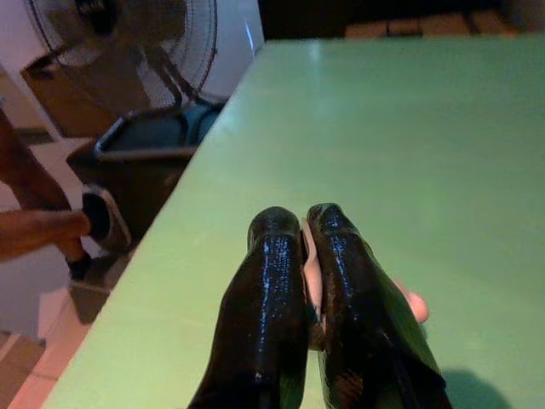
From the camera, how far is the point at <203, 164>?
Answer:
320 mm
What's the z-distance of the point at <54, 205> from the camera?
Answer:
799 mm
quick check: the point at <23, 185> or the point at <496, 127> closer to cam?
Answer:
the point at <496, 127>
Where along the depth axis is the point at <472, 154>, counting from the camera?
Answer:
276 mm
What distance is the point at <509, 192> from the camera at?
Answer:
243 mm
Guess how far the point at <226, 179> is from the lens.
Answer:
302 mm
